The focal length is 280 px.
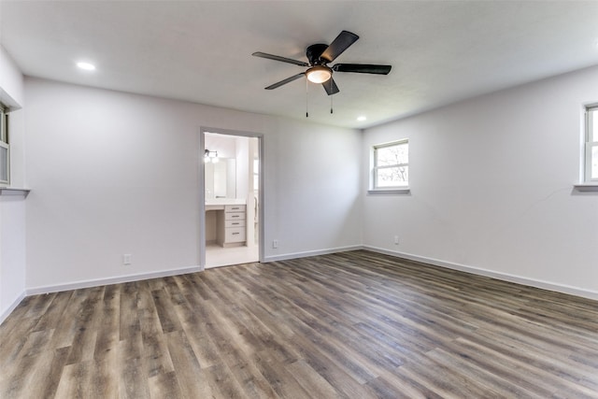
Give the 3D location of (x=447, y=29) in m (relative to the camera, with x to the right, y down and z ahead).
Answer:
(1.21, -1.39, 2.29)

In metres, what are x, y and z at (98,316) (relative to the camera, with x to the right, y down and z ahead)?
(-1.85, 1.08, 2.59)

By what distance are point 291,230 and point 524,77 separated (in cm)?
379

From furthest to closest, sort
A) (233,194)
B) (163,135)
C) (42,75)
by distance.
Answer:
(233,194) → (163,135) → (42,75)

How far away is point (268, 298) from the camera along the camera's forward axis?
3057 millimetres

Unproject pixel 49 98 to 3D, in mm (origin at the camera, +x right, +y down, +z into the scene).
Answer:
(-2889, -1167, 3238)

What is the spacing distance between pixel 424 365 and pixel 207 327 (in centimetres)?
169

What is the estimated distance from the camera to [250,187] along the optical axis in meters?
6.25

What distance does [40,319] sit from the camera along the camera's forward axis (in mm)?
2525

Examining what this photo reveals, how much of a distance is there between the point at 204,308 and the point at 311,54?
104 inches

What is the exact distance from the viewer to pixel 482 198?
388cm

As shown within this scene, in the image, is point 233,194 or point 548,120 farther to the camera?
point 233,194

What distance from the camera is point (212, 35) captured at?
7.75 feet

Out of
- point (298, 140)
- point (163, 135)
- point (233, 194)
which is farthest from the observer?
point (233, 194)

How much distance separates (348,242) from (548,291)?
3.09m

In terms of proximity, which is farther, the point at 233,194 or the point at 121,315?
the point at 233,194

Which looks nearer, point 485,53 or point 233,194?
point 485,53

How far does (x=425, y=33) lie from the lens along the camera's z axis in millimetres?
2346

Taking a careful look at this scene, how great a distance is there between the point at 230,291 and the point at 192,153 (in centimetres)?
206

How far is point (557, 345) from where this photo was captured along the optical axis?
2066 millimetres

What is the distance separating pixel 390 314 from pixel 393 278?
118 centimetres

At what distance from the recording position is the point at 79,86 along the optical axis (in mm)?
3396

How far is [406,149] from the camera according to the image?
16.7 feet
